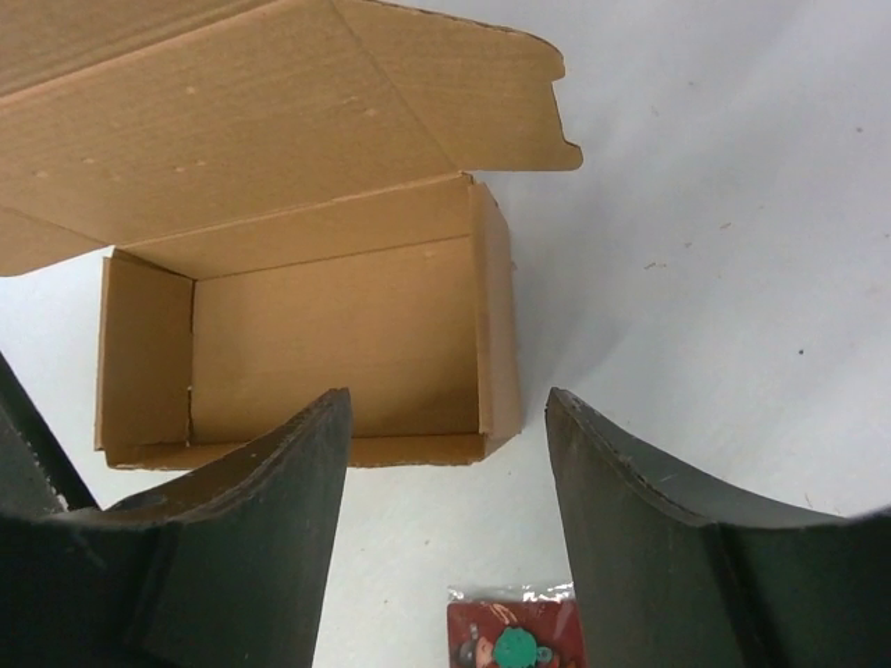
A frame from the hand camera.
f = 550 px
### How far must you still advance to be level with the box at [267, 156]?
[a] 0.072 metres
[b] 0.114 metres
[a]

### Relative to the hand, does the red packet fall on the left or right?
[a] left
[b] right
[b]

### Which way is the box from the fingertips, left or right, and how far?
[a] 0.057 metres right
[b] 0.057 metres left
[b]

